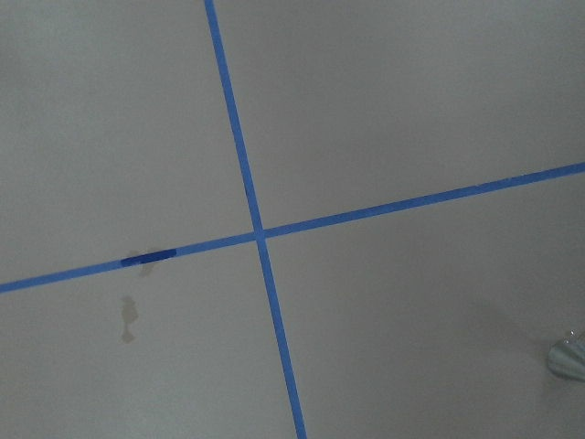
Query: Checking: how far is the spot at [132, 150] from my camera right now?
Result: 463 mm from the camera.
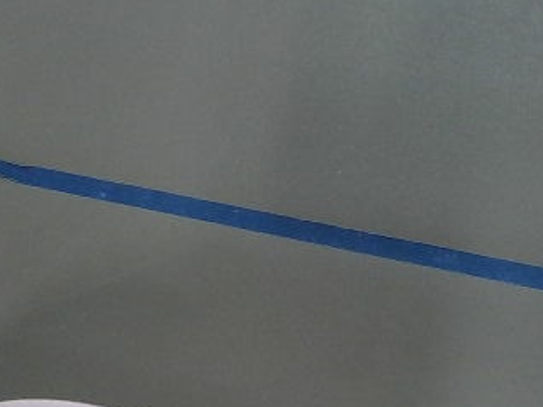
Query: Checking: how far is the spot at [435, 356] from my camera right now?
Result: 350 mm from the camera.
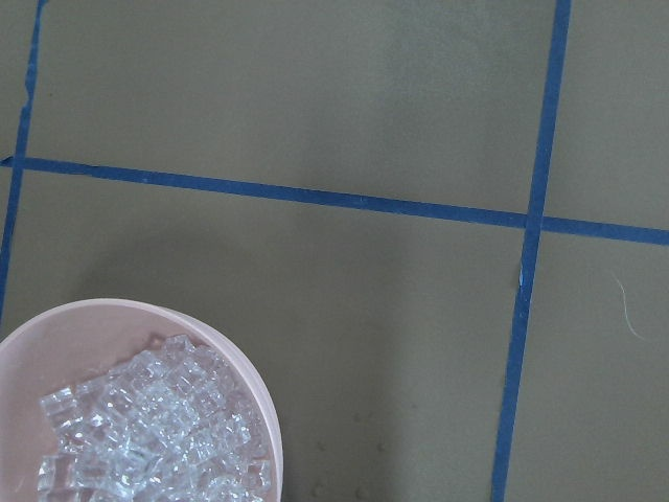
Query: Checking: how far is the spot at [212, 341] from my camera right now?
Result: 269 mm from the camera.
